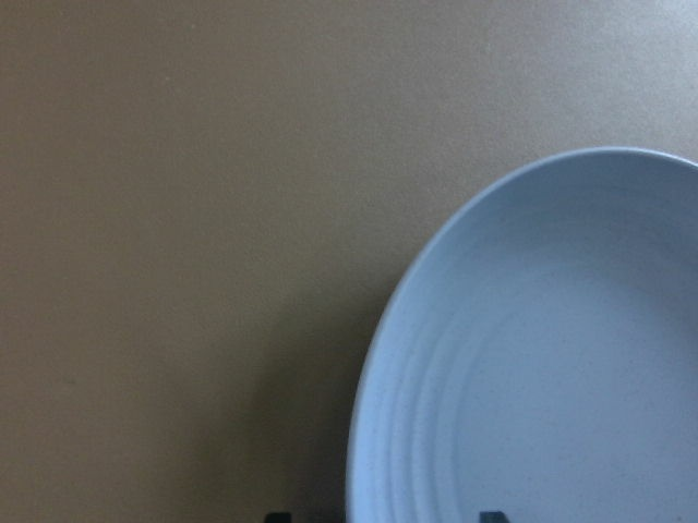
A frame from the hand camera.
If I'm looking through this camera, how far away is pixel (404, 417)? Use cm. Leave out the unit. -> 16.3
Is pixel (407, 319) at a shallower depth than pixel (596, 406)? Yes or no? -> yes
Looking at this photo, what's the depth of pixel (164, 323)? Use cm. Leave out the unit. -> 16.2
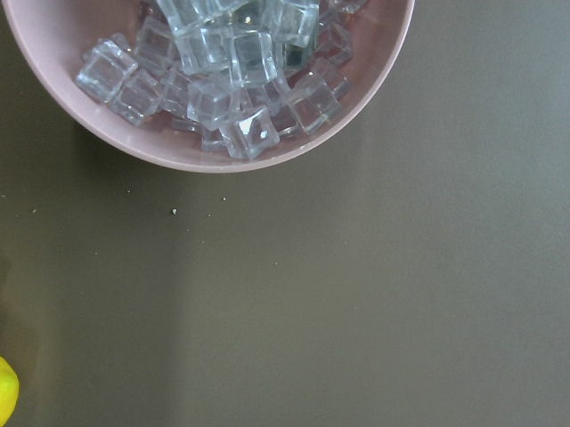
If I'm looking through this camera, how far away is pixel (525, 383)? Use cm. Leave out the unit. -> 33.2
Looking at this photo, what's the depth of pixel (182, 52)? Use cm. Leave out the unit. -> 21.4
